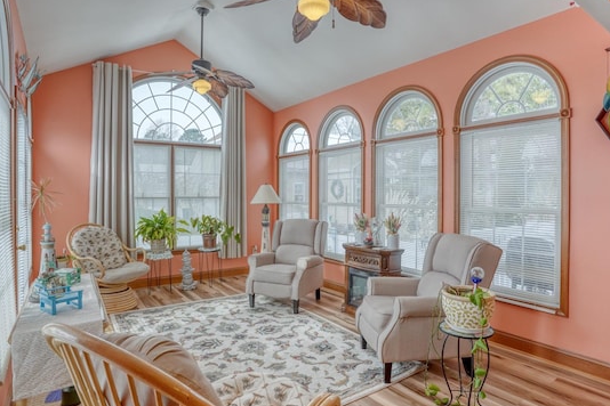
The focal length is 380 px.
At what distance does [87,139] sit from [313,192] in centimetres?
328

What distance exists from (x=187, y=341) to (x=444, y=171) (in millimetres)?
3123

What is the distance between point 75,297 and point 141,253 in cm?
319

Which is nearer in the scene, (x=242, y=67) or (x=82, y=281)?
(x=82, y=281)

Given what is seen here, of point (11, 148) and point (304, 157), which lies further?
point (304, 157)

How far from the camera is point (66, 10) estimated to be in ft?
11.1

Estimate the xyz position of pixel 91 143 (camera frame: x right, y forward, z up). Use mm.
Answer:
(-2939, 5217, 828)

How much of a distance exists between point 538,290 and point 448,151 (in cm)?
158

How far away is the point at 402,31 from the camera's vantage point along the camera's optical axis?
3.94 m

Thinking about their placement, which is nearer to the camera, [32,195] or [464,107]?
[464,107]

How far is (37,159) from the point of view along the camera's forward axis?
4.91 metres

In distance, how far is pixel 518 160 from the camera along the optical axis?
343cm

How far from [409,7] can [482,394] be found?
3.35m

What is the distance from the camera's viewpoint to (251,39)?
16.1 ft

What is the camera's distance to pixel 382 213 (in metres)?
4.79

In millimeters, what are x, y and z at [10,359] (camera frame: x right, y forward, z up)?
(-1976, 2553, -1055)

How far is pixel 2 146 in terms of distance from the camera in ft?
8.75

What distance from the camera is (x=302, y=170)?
243 inches

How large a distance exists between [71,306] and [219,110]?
4.38m

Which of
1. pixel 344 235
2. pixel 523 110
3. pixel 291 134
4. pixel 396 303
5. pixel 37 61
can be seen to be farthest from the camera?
pixel 291 134

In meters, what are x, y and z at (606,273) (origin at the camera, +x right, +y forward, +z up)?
(2.33, 2.88, -0.54)

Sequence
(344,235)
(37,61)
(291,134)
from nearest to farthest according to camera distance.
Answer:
(37,61) → (344,235) → (291,134)

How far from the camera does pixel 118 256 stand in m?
4.96
